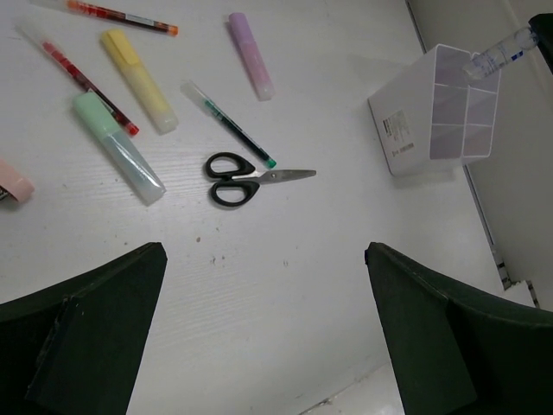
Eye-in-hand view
The surface at <66, 52> has a depth from the camera of 33.0 centimeters.
The image puts the surface at <205, 352> at a depth of 32.8 centimeters.
The distance from the surface at <356, 33> to the surface at <257, 91> is 27.8 centimeters.
Measured from the camera, the surface at <260, 351> is 35.7 centimeters away.
The Euclidean distance from the surface at <205, 352> to the surface at <98, 280> measures 25.8 centimeters.
Measured in 3D, the distance from the surface at <260, 351> to the surface at <437, 169> is 45.1 centimeters.
